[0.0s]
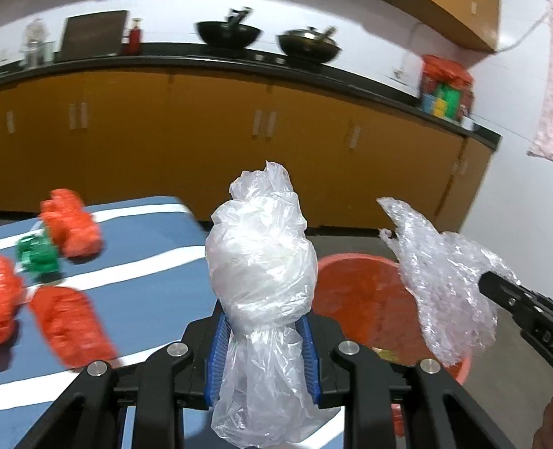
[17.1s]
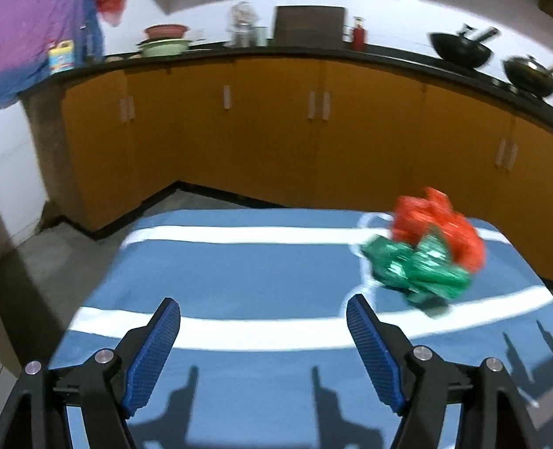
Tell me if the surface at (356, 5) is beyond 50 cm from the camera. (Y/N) Y.
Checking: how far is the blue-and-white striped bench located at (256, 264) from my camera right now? 26.8 cm.
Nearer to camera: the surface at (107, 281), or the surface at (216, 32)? The surface at (107, 281).
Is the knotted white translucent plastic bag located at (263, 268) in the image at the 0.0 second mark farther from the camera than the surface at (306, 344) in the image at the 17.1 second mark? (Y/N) N.
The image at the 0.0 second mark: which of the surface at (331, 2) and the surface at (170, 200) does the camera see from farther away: The surface at (331, 2).
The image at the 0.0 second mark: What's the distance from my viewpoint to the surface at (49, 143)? 80.6 cm.
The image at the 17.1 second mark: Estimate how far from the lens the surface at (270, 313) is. 21.7 cm.
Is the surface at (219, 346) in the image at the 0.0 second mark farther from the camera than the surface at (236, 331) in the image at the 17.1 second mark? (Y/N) N.
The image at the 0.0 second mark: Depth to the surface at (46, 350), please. 17.1 cm.
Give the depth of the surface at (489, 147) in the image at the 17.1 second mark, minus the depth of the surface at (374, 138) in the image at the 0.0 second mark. -39.2 cm.
